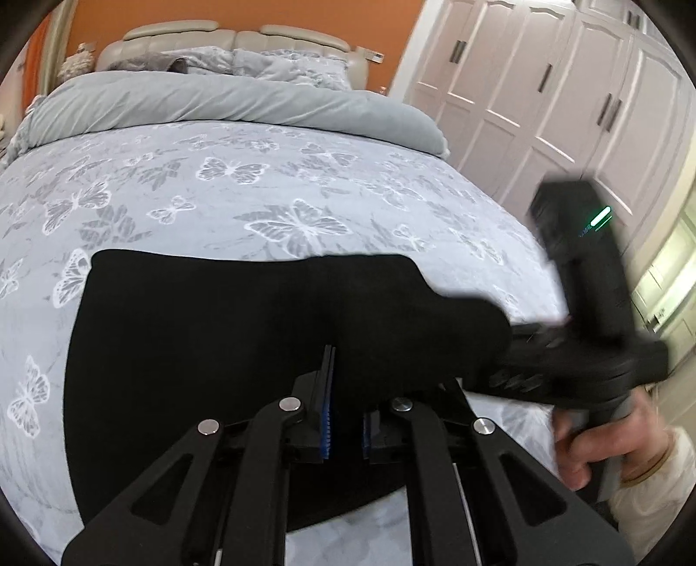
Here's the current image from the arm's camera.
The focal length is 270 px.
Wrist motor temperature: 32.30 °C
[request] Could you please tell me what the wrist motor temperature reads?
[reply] It reads 32.30 °C.
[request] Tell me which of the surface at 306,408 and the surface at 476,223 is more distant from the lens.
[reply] surface at 476,223
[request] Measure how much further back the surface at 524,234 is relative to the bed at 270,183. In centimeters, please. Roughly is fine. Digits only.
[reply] 24
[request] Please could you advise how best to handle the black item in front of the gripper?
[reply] Pinch it gently by an edge and lift it slowly so that it doesn't bunch up.
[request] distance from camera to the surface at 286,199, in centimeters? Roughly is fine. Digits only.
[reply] 38
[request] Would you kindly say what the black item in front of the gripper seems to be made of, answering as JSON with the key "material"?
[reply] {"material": "fabric"}
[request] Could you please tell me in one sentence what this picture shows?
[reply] A gripper reaches toward a folded black cloth item on a bed with grey butterfly-patterned bedding, while a hand holds a second black gripper on the right and pale wardrobe doors stand behind.
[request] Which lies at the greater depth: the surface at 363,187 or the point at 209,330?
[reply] surface at 363,187
